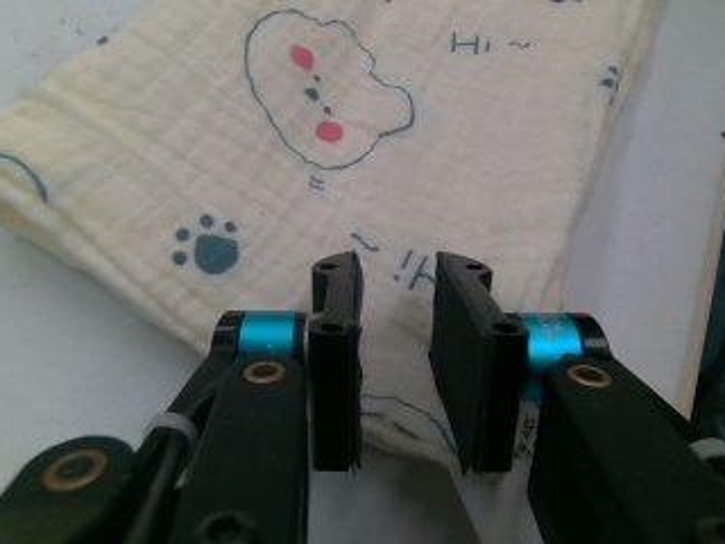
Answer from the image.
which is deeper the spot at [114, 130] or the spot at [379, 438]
Probably the spot at [114, 130].

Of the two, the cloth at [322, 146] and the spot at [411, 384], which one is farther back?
The cloth at [322, 146] is farther.

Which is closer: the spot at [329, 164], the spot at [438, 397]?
It looks like the spot at [438, 397] is nearer.

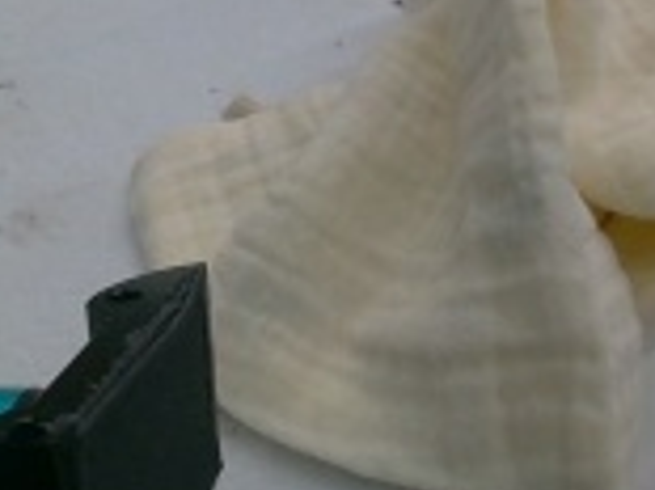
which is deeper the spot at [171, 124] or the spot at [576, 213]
Probably the spot at [171, 124].

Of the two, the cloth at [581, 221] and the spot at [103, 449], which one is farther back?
The cloth at [581, 221] is farther.

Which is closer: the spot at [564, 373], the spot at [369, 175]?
It looks like the spot at [564, 373] is nearer.

